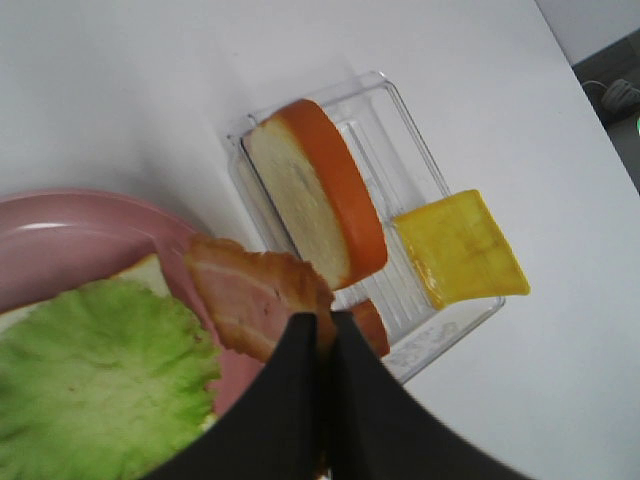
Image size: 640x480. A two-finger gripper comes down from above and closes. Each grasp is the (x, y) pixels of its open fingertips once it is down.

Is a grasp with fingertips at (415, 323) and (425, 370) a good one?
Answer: Yes

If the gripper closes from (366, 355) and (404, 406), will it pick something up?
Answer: No

